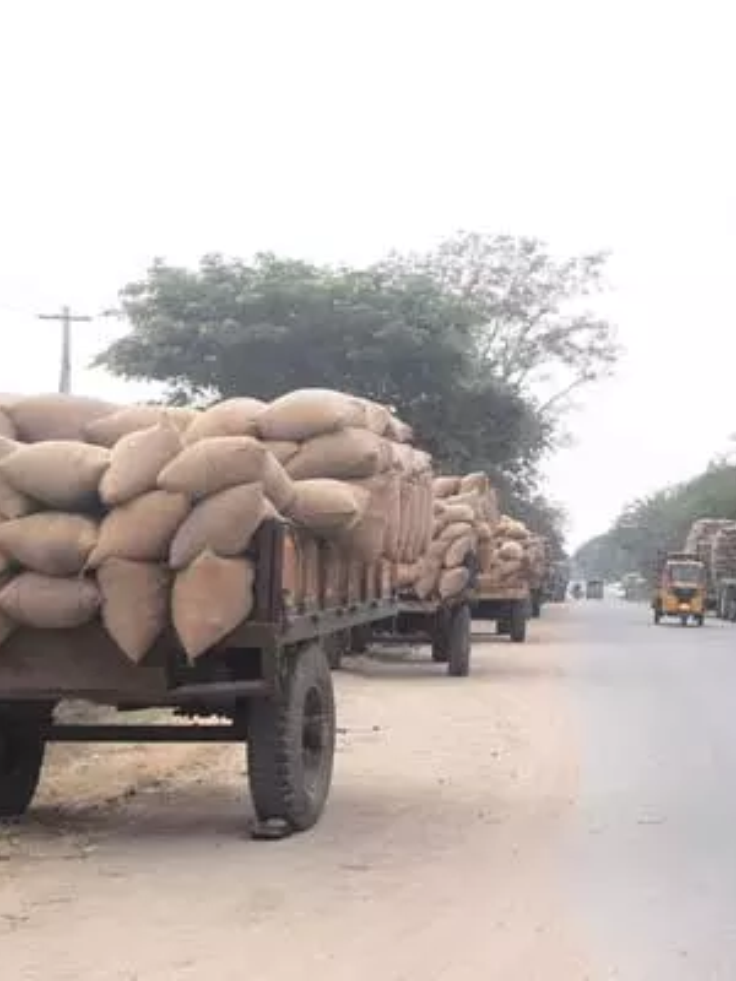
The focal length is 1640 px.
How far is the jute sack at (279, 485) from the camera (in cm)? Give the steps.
Edges: (264, 450), (286, 513)
Actual span ≈ 36.3 cm
Span in pixels = √((286 − 264)² + (513 − 450)²) = 67 px
Distance from the camera = focal length × actual span ÷ span in pixels = 1640 × 36.3 ÷ 67 = 888.5 cm
